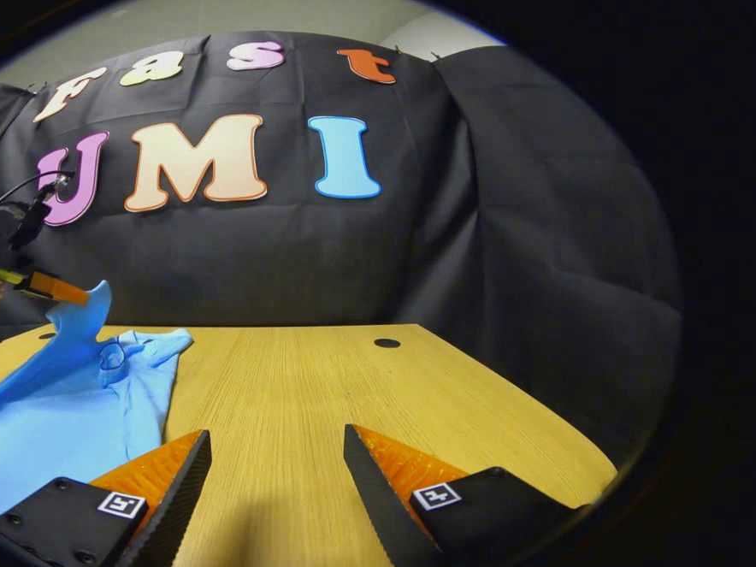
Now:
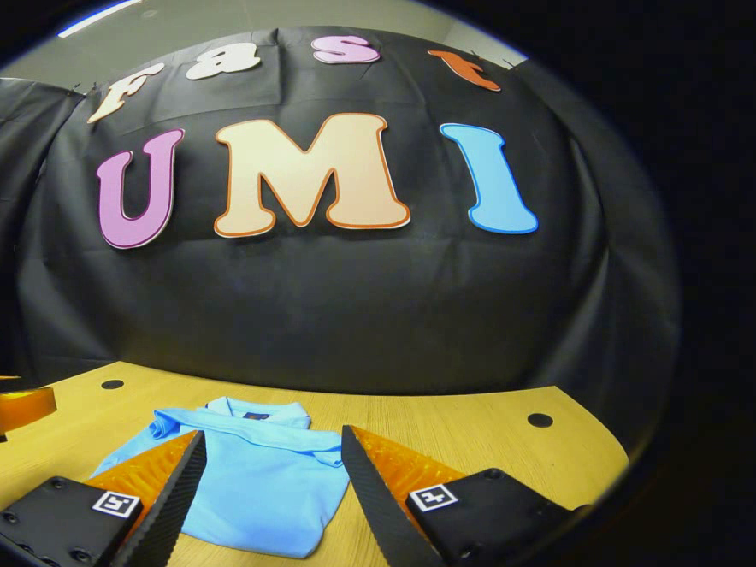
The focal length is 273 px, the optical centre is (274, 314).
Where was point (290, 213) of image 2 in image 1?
[178, 192]
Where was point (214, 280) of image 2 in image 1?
[122, 245]
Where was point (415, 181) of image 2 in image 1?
[278, 163]
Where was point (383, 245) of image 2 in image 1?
[246, 211]
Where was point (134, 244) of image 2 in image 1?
[65, 221]
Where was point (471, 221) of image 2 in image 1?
[317, 191]
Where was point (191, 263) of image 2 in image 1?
[107, 233]
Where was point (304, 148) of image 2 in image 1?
[194, 144]
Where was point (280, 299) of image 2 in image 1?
[168, 255]
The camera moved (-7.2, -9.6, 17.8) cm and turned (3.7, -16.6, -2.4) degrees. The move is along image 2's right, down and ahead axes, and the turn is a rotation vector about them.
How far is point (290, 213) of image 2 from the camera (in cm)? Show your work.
Match in image 1: (178, 192)
Lens distortion: too large to triangulate
Depth ≈ 45.9 cm
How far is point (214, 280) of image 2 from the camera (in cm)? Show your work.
Match in image 1: (122, 245)
Lens distortion: too large to triangulate
Depth ≈ 51.8 cm
